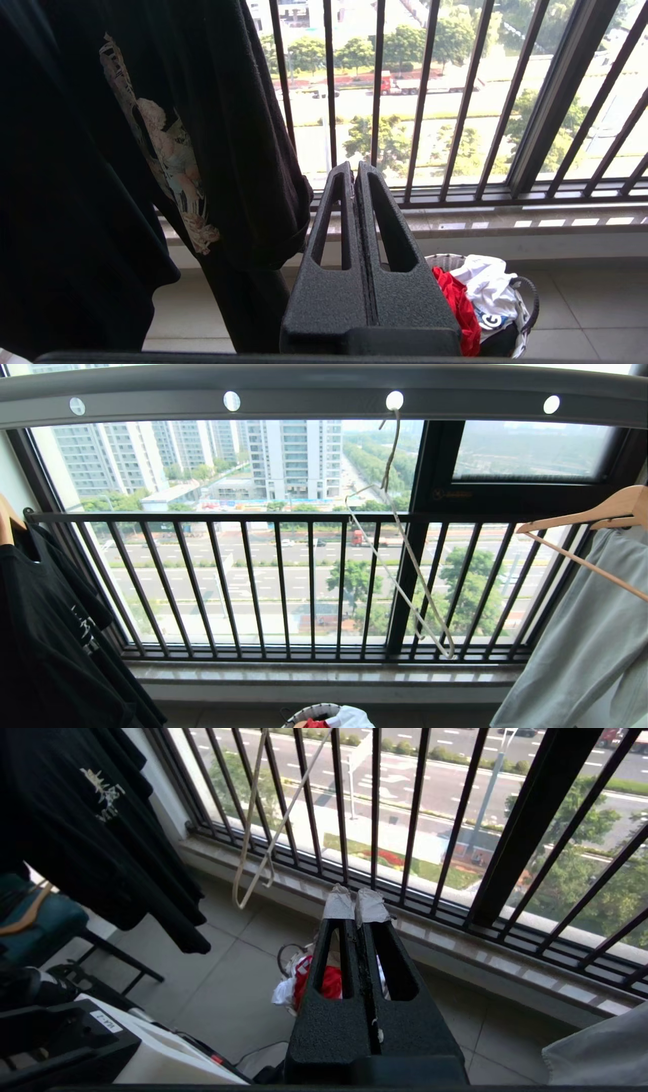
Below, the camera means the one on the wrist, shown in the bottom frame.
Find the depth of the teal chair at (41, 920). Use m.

That's 1.110m.

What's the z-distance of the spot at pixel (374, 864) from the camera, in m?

It's 1.222m away.

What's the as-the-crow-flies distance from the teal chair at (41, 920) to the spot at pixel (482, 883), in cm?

About 147.2cm.

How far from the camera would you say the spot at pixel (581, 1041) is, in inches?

About 28.7in from the camera.

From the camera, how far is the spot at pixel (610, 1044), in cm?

Estimated at 64.7cm.

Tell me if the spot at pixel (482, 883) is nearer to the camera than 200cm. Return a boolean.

true

